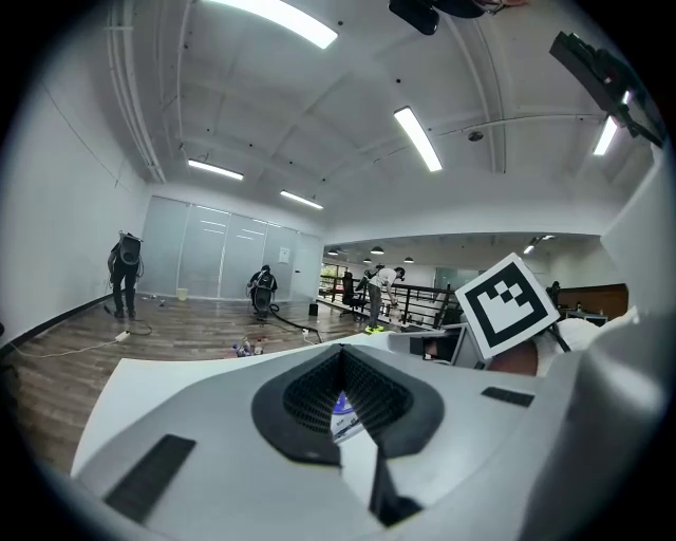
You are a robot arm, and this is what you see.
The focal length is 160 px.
1. how far is the spot at pixel column 482, row 232 from the pack @ column 340, row 409 in real life
No need to be exact.
around 3.3 meters
2. Give me the direct distance from the spot at pixel column 244, row 318 to the spot at pixel column 247, row 196. No need to be exact.
around 3.2 meters
3. Estimate the camera's range to the pack @ column 340, row 409. No need to be exact.
around 0.2 meters
4. Quick one: the spot at pixel column 247, row 196 or the spot at pixel column 482, row 232, which is farther out from the camera?
the spot at pixel column 247, row 196
5. Which one's nearer, the spot at pixel column 222, row 351 or the spot at pixel column 244, row 318?
the spot at pixel column 222, row 351
